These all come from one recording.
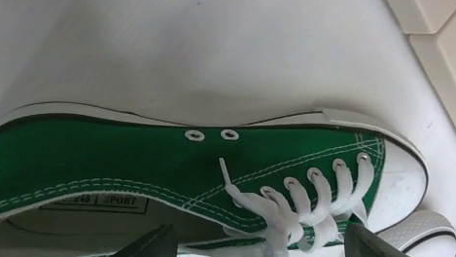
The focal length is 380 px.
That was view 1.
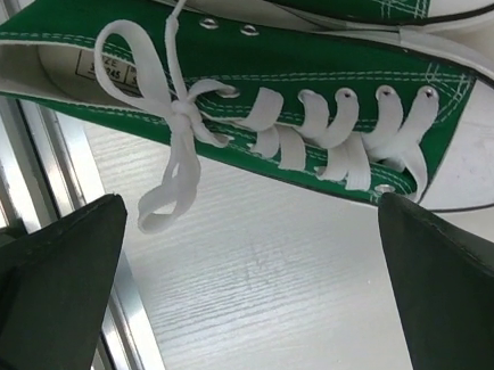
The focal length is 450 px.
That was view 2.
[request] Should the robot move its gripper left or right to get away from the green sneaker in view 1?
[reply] right
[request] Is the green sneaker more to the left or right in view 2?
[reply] right
